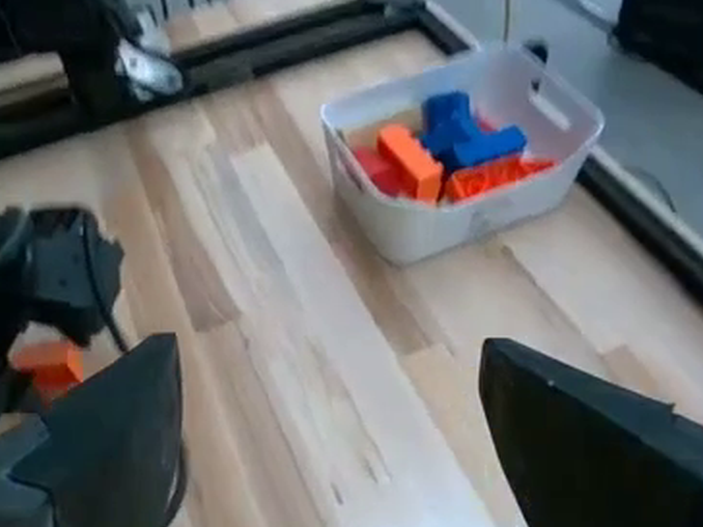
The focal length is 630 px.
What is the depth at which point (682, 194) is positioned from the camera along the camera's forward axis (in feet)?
5.902

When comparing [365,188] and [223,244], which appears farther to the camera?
[223,244]

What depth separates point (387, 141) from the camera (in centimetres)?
51.1

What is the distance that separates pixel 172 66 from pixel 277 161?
7.12 inches

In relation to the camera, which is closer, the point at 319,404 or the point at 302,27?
the point at 319,404

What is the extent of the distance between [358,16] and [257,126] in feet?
0.712

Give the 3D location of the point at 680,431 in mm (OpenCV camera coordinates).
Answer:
(37, 19, 76)

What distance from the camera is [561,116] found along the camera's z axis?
0.561 metres

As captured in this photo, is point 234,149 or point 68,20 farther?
point 234,149

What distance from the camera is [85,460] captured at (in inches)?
2.50

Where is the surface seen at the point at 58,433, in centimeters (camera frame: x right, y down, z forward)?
(-3.3, 1.9, 6.7)

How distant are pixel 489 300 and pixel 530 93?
0.204m

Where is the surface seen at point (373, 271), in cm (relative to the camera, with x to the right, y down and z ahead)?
(1.6, 0.6, 52.7)

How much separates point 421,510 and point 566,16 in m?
2.376

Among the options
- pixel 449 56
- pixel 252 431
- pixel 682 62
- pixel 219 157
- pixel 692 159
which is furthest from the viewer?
pixel 682 62

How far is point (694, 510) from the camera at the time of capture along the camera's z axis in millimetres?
64

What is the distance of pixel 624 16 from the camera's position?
7.164 feet

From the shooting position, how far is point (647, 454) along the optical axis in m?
0.070

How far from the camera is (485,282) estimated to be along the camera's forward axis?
518mm

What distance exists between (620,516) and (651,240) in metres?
0.507

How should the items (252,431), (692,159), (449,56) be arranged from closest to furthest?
(252,431) → (449,56) → (692,159)

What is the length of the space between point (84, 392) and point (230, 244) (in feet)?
1.553

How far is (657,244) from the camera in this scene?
530 mm
